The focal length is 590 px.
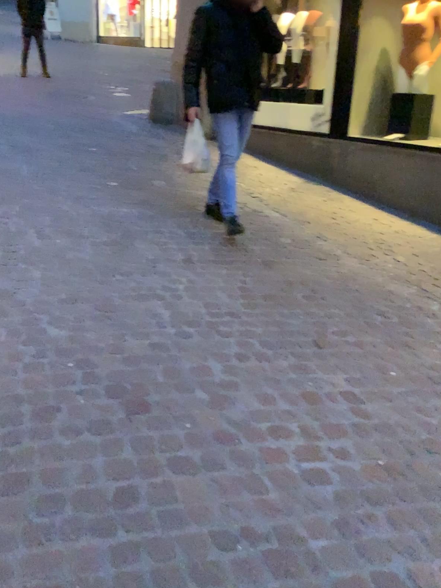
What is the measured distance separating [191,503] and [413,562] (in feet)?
2.04

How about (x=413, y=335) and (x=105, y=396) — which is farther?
(x=413, y=335)

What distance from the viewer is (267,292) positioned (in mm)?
3302

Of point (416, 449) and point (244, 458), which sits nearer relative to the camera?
point (244, 458)

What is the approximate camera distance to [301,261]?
384 centimetres

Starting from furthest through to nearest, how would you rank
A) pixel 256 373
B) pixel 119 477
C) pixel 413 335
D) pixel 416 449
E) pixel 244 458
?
pixel 413 335 → pixel 256 373 → pixel 416 449 → pixel 244 458 → pixel 119 477

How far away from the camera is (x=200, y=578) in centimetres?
146

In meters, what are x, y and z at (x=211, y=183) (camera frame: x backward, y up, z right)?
(-4.03, 0.75, -0.06)

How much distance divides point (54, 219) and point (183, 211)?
0.96 m

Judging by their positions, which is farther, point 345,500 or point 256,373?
point 256,373

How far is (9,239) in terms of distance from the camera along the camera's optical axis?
3.63 meters

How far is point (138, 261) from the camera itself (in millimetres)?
3468

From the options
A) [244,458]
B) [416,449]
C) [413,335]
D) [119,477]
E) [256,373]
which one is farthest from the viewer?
[413,335]

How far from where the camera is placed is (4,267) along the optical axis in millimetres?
3231

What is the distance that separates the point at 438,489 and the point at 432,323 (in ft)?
4.82

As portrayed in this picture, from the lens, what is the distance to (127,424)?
201 centimetres

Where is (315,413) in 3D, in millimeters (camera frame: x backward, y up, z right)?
(-2236, -448, 355)

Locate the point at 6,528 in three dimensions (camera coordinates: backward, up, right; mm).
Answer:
(-1552, -614, -560)

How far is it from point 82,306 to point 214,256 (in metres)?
1.10

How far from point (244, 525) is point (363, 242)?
3.04 m

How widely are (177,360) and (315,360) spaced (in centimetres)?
63

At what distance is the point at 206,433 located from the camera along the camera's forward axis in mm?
2016

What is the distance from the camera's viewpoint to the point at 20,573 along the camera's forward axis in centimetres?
143
